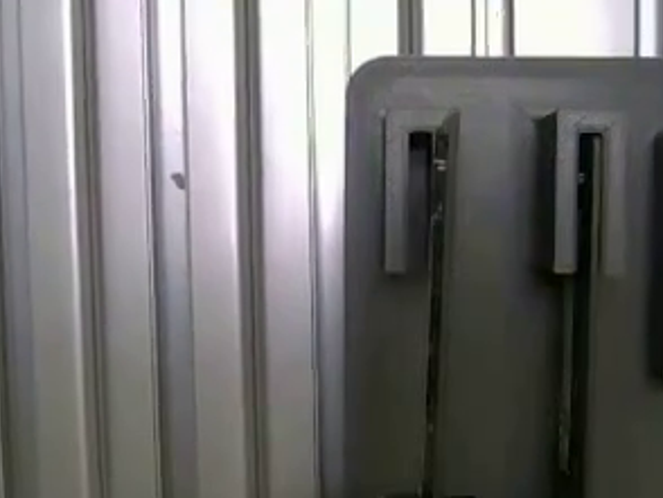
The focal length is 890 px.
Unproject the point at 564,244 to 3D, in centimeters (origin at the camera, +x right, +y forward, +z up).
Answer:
(4.9, 18.6, 0.1)

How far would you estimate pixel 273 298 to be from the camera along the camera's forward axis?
22.2cm

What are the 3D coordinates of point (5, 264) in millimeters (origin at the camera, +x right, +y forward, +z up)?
(-81, 224, -4)

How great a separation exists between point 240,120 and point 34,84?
0.051 metres

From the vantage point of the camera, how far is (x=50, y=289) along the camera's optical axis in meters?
0.223

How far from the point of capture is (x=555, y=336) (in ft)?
0.686

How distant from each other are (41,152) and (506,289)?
119 millimetres

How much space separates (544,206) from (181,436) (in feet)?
0.348

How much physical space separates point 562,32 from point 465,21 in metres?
0.024

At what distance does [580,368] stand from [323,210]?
7.2 cm

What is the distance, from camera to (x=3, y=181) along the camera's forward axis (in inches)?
8.80

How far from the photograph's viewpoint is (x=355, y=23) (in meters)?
0.218

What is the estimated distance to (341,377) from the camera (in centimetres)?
22.0

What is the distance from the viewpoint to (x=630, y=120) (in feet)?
0.678

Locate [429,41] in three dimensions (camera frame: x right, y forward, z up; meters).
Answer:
(0.024, 0.217, 0.050)

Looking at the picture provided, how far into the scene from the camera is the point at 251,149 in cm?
22.1

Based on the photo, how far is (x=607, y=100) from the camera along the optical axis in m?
0.207

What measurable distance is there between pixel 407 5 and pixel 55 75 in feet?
0.289
